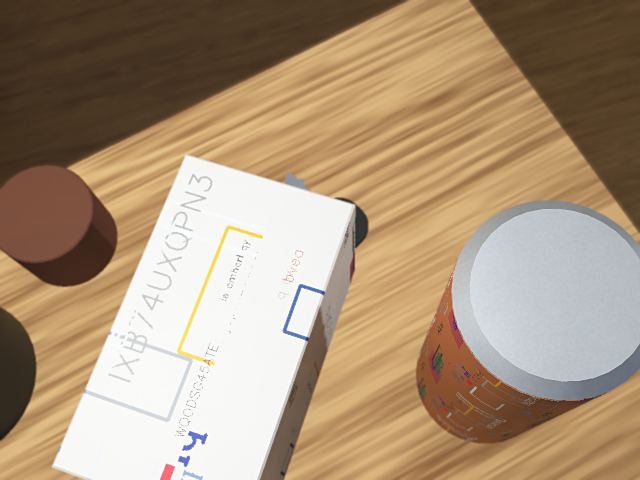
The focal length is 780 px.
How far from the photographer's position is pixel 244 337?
0.255 meters

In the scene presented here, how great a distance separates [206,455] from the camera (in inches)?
9.57

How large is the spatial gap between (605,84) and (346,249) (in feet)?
4.921

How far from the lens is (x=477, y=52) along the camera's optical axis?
0.375 metres

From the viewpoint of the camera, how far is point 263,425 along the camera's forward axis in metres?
0.245

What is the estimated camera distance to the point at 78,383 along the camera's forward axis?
0.330 metres

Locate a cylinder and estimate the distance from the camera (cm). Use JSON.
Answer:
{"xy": [55, 226], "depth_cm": 31.5}

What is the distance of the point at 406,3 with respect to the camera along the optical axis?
15.17 inches

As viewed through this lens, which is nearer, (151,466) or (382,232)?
(151,466)

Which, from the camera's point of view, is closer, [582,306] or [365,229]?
[582,306]

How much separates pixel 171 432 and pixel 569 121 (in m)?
1.497

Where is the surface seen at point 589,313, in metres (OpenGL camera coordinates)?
(0.067, -0.018, -0.195)

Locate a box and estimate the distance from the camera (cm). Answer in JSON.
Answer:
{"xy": [217, 334], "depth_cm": 25.5}

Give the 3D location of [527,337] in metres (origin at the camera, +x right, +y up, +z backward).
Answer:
(0.051, -0.024, -0.194)

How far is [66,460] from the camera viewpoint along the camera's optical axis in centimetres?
24.4

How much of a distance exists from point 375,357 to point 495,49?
0.159m

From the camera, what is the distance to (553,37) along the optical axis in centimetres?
166.9

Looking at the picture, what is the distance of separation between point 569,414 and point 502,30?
148.6 centimetres

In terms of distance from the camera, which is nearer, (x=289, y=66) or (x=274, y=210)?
(x=274, y=210)
